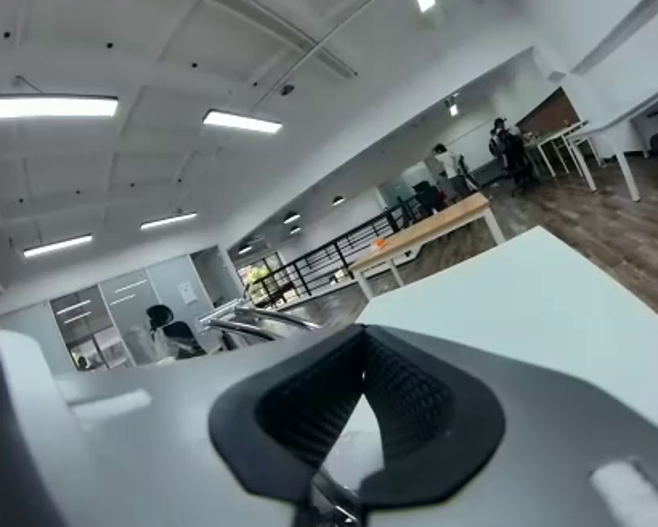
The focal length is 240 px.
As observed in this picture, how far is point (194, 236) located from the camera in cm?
570.0

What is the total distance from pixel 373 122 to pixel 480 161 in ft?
8.010

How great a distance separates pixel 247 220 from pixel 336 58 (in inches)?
161.04

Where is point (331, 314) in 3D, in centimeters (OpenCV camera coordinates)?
(3.0, 77.5, 378.3)

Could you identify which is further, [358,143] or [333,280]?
[333,280]

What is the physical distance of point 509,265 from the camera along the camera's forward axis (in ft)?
1.641

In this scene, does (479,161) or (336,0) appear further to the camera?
(479,161)

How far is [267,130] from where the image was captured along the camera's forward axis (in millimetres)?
3035

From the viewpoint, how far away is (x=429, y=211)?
381.3 cm

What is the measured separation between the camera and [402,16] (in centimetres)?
212.5

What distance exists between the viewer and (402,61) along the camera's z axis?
109.85 inches

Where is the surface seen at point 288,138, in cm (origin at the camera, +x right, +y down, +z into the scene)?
(-86.7, -238.7, 432.6)

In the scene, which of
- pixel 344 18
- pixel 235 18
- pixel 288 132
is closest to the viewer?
pixel 235 18

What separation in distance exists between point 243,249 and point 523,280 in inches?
216.93

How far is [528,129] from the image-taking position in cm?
345.0

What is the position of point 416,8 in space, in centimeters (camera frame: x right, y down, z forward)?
(108.6, -340.3, 198.3)

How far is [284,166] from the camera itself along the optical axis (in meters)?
4.593

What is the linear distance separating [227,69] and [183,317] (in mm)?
4975

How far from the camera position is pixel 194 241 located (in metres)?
5.670

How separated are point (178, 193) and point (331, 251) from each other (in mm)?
3806

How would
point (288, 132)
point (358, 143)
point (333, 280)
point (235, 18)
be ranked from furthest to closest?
point (333, 280) → point (288, 132) → point (358, 143) → point (235, 18)

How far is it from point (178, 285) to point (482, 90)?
7.792 m

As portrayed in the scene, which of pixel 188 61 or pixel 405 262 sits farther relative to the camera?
pixel 405 262
